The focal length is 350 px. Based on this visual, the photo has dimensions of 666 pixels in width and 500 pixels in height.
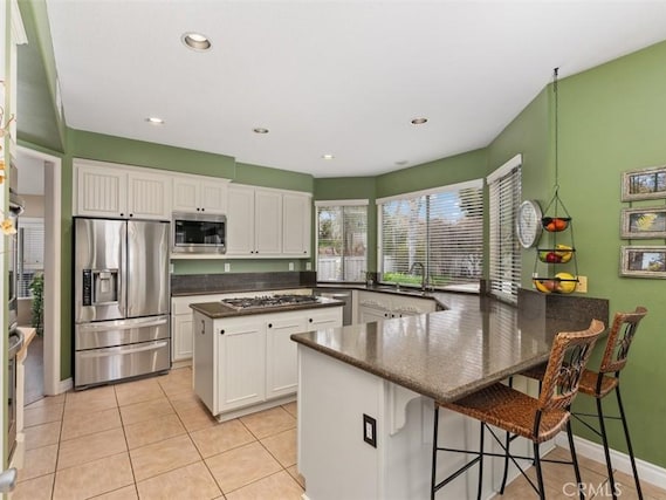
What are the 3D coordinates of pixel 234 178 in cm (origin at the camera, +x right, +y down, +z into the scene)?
(-136, -99, 471)

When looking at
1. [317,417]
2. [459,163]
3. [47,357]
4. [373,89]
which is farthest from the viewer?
[459,163]

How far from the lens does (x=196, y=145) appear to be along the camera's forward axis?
400 cm

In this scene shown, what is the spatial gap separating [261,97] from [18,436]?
2924 millimetres

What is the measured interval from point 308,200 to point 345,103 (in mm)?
2654

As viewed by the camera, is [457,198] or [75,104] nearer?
[75,104]

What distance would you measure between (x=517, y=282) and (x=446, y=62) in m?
2.02

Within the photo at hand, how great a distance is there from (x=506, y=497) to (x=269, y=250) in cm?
383

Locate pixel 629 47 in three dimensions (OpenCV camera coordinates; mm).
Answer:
(1780, -1223, 2174)

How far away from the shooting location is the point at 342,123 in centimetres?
333

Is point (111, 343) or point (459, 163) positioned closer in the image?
point (111, 343)

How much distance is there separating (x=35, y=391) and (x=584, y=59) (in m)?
5.32

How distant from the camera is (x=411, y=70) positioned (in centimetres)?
236

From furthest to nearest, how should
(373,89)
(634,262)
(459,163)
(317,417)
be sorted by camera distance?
1. (459,163)
2. (373,89)
3. (634,262)
4. (317,417)

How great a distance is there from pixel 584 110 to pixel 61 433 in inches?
175

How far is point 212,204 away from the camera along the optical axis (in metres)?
4.33

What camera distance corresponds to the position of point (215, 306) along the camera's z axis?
3.02 metres

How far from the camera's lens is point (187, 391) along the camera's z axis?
336cm

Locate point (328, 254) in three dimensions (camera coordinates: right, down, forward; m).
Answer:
(-0.09, 0.07, 5.56)

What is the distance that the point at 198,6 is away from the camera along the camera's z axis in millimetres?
1720

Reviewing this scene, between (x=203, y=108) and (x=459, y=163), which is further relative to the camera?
(x=459, y=163)

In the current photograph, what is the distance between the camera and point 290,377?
312 cm

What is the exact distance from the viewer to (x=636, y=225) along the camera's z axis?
7.24 feet
